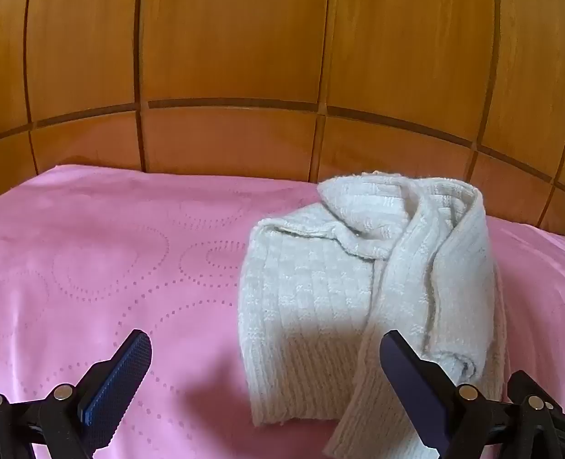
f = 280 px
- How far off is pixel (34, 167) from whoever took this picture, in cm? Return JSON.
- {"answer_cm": 46.0}
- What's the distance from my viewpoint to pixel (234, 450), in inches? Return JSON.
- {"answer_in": 5.9}
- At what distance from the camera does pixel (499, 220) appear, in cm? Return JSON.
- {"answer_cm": 51.6}
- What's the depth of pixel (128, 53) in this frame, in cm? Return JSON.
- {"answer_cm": 36.7}
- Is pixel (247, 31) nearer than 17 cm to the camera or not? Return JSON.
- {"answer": false}
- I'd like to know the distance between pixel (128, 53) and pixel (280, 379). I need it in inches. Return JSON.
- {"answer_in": 21.1}
